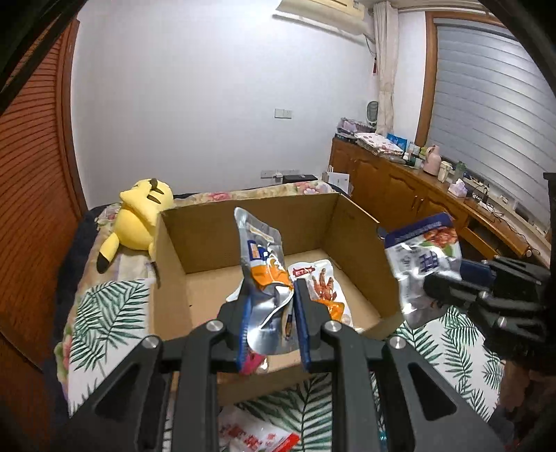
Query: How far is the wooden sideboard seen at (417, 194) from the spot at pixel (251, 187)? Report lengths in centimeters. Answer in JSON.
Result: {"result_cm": 154}
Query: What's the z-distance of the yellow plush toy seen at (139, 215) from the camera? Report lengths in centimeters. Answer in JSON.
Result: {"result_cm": 67}
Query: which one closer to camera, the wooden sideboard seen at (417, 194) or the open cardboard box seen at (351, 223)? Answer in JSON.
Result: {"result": "open cardboard box"}
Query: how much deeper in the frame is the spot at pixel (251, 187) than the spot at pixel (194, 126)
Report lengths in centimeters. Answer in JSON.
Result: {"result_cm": 55}
